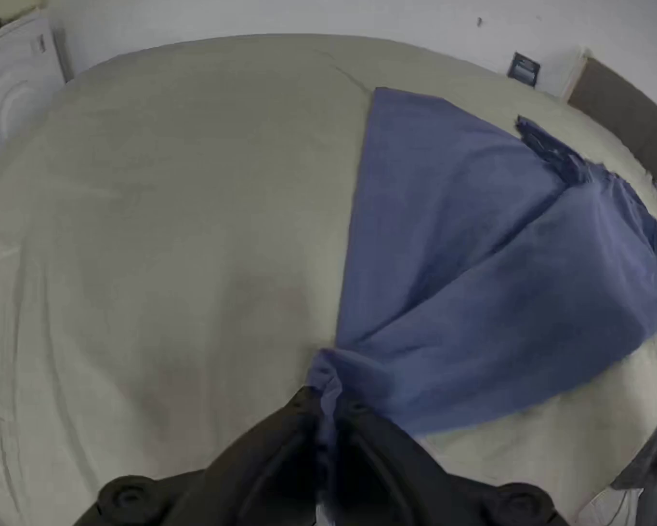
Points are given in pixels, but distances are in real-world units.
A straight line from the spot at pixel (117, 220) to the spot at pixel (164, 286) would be 81 millimetres long.
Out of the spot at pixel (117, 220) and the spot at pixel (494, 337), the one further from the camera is the spot at pixel (117, 220).
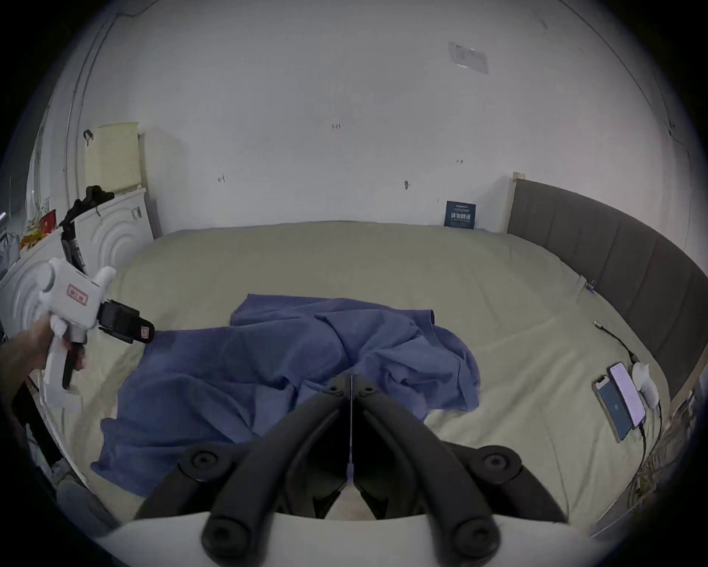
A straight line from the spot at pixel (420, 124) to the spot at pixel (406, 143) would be 122 millimetres long.
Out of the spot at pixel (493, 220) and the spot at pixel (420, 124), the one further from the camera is the spot at pixel (493, 220).
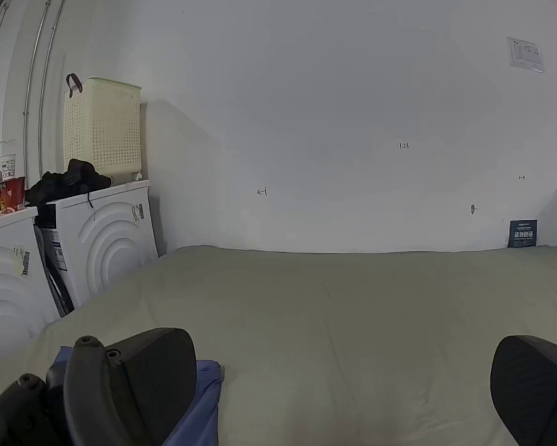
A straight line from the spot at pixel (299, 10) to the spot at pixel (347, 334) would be 1324 millimetres long.
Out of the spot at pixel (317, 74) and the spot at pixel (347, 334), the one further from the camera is the spot at pixel (317, 74).
